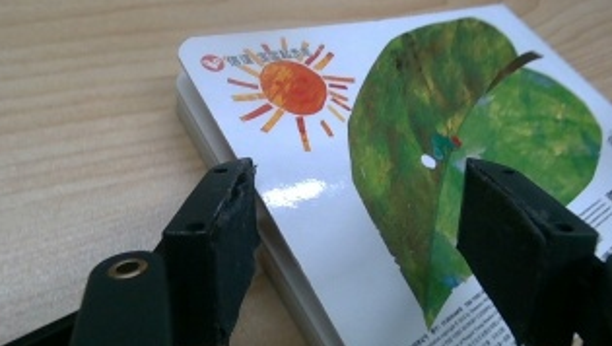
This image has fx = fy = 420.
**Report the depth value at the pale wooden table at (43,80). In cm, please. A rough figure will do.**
13 centimetres.

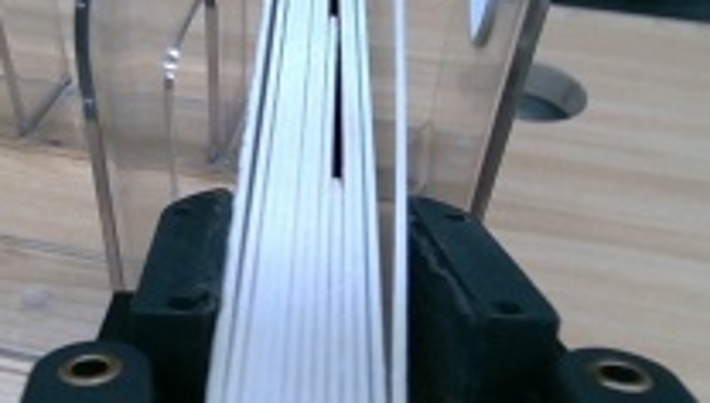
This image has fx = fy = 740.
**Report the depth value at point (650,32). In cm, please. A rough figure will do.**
40 centimetres.

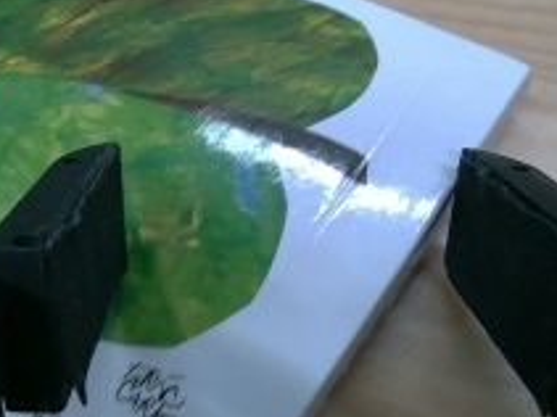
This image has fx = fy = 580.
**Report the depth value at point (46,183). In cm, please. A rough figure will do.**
8 centimetres.

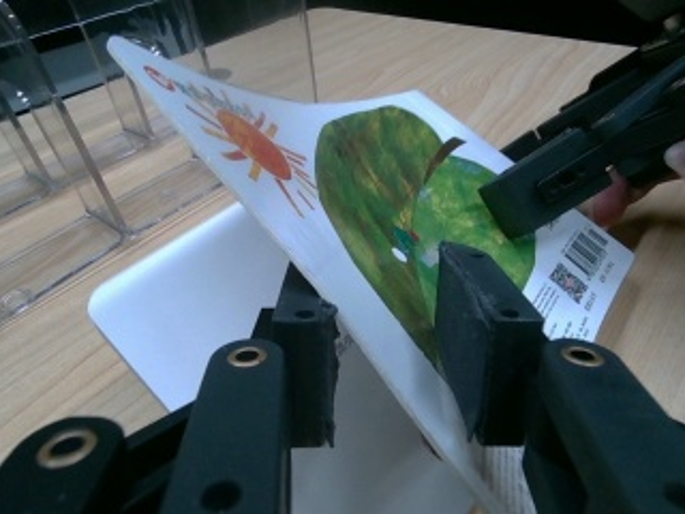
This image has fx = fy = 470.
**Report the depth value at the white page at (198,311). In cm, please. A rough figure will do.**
15 centimetres.

